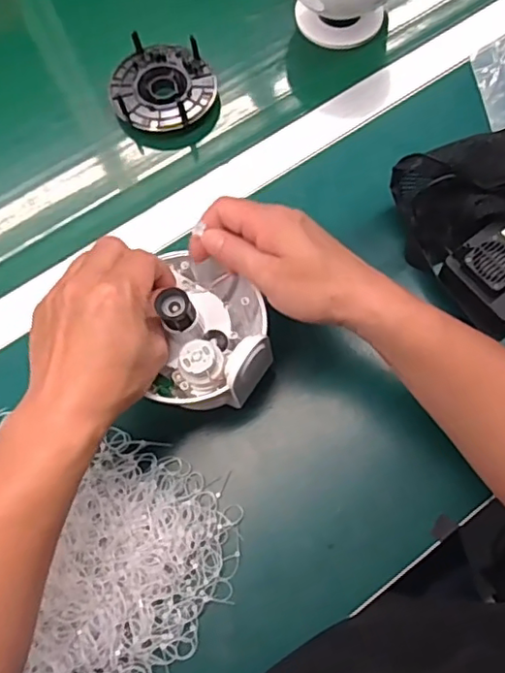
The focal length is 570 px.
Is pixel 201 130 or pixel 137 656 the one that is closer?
pixel 137 656

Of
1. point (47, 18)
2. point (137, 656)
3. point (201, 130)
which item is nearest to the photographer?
point (137, 656)

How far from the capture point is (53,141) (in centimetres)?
93.1

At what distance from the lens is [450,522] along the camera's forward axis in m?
0.43

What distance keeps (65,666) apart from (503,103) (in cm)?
60.9

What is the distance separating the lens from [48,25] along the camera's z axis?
0.83 meters

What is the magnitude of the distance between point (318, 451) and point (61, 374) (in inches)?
8.17

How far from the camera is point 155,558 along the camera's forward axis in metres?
0.42

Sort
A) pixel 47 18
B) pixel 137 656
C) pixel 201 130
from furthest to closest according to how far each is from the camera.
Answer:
pixel 47 18 → pixel 201 130 → pixel 137 656

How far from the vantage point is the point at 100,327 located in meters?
0.36

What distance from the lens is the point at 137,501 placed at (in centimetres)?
44.5

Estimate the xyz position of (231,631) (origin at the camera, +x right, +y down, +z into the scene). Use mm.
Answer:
(-14, 219, 420)

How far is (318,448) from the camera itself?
1.520ft

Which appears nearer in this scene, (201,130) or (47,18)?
(201,130)

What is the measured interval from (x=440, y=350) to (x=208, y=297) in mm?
177

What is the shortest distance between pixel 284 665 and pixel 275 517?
0.10 meters

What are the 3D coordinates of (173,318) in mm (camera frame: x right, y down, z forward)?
(-51, -11, 401)

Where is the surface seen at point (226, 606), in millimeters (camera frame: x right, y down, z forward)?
(-17, 203, 426)

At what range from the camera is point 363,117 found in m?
0.59

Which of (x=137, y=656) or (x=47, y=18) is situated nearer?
(x=137, y=656)

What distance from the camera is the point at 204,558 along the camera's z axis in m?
0.44

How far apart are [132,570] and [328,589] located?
0.15 meters

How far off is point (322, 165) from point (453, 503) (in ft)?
1.11
